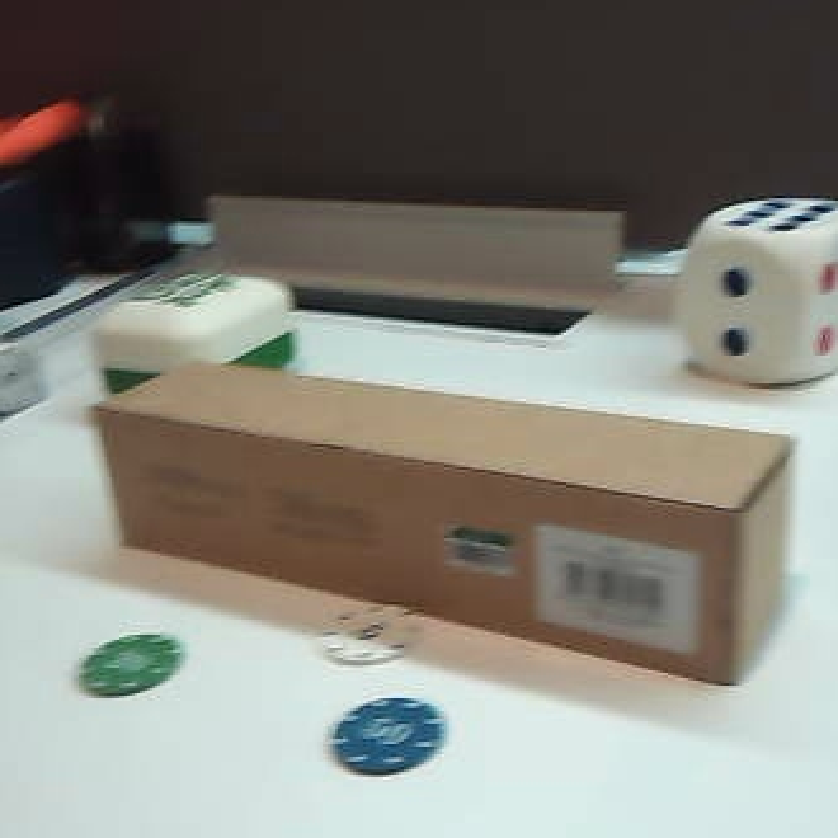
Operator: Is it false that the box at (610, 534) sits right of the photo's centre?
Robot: no
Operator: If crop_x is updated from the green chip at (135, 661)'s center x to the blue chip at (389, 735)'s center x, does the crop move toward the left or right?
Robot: right
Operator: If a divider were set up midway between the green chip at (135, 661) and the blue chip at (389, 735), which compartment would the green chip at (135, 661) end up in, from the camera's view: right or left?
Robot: left
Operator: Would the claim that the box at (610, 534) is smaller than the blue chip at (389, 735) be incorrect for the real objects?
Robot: yes
